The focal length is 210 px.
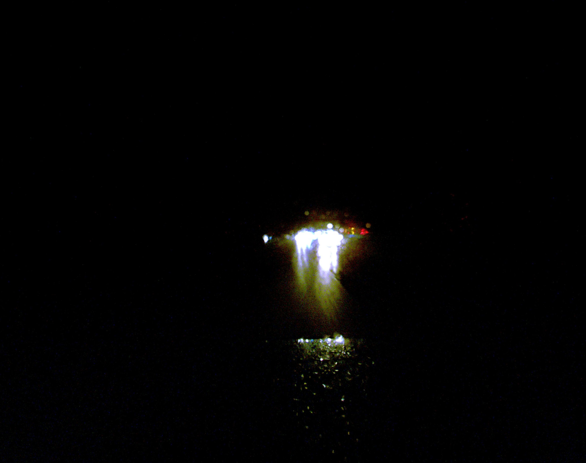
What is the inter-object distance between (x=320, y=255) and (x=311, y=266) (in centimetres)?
497

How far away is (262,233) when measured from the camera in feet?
108

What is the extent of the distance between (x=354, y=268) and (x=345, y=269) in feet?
1.56

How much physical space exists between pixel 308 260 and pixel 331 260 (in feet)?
4.35

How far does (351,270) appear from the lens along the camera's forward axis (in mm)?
8798

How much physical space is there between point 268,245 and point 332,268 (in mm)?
18745

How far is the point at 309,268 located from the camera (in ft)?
30.9

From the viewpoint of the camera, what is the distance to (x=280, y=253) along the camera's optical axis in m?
16.4

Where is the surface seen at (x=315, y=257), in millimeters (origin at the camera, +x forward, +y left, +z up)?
(13639, -1393, -1549)

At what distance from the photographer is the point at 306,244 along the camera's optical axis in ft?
89.6

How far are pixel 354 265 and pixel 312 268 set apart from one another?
220cm

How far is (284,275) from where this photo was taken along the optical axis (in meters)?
8.12

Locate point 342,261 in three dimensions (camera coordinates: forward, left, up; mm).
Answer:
(11717, -2751, -1541)

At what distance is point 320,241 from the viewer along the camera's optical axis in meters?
25.9

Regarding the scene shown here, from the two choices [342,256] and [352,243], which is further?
[352,243]

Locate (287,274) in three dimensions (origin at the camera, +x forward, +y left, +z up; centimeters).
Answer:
(812, 25, -162)

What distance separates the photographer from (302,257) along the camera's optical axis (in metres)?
13.4

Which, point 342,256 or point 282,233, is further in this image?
point 282,233

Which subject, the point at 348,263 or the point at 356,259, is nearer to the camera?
the point at 348,263

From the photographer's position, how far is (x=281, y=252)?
55.1ft

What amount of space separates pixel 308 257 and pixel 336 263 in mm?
2868

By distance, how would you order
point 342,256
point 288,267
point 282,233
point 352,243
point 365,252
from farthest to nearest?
point 282,233 → point 352,243 → point 365,252 → point 342,256 → point 288,267

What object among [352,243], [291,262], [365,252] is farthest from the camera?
[352,243]
